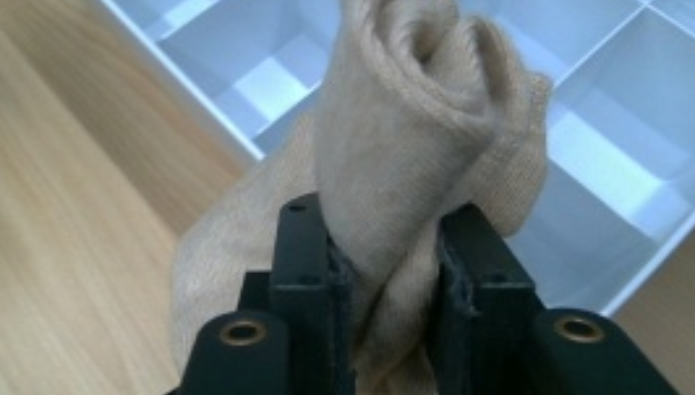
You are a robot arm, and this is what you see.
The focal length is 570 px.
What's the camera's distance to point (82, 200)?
Approximately 26.4 cm.
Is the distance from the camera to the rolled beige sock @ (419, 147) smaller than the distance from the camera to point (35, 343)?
Yes.
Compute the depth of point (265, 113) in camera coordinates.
Approximately 27.5 cm.
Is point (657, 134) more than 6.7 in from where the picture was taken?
Yes.
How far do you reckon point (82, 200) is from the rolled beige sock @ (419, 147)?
Approximately 23.4 cm.
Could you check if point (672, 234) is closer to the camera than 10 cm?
No.
